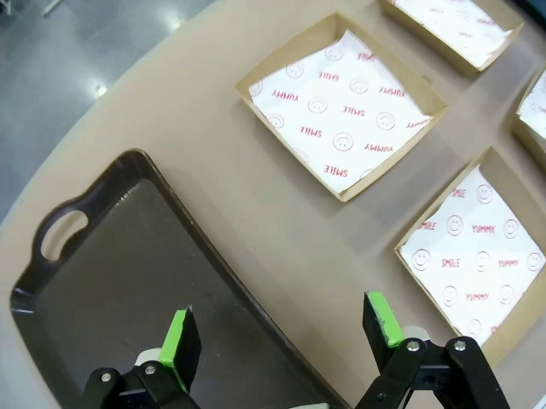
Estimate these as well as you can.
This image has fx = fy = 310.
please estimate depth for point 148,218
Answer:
11.0 inches.
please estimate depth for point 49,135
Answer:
47.9 inches.
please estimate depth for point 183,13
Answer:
47.1 inches.
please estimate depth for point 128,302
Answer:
10.6 inches.
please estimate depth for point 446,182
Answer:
9.7 inches.
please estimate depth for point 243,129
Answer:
11.1 inches.
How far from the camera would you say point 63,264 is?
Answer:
11.4 inches.
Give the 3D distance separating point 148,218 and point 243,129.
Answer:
4.9 inches.
